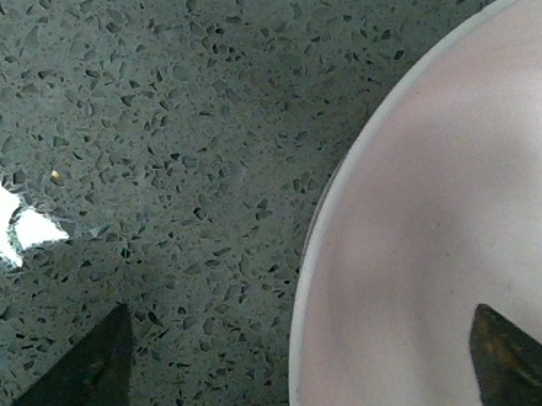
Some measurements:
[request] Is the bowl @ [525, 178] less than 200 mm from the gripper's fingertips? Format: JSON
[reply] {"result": true}
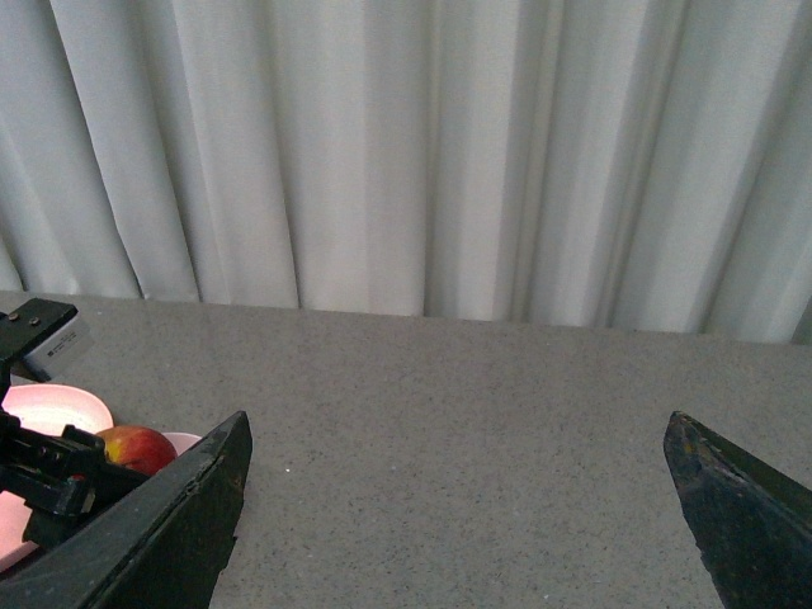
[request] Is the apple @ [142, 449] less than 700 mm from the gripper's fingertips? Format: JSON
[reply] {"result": true}
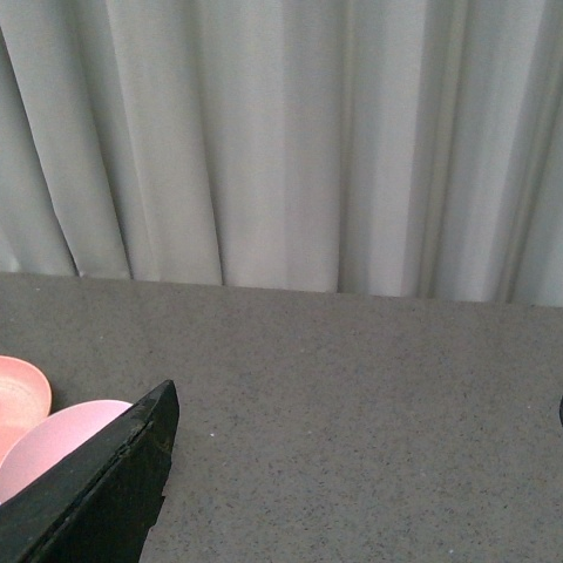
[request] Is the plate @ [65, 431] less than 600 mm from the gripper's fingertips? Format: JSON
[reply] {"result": true}
